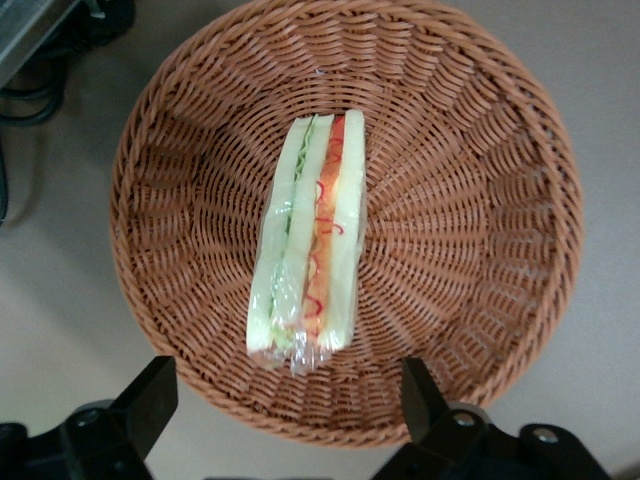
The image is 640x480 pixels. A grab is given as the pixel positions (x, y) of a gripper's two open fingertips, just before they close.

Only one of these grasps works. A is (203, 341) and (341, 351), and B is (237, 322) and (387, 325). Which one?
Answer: B

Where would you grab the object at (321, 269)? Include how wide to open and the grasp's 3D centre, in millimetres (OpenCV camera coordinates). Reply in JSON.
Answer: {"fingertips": [[234, 282], [382, 293]], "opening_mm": 77, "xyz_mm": [-8, 22, 198]}

